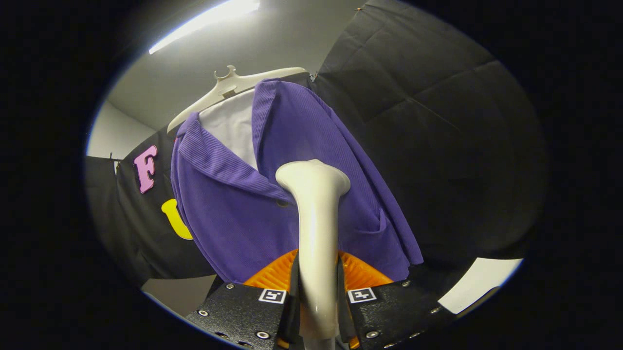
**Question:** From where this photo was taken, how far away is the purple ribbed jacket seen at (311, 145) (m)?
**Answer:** It's 0.246 m away.

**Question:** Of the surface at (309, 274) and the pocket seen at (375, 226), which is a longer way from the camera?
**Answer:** The pocket seen at (375, 226) is the more distant one.

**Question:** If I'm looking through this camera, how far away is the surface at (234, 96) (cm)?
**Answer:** It's about 25.4 cm away.

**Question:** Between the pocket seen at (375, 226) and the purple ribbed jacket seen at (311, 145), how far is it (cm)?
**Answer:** Roughly 18.1 cm.

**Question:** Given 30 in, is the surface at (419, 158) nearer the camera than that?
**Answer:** Yes.

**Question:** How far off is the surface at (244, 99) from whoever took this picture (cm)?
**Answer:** That's 25.5 cm.

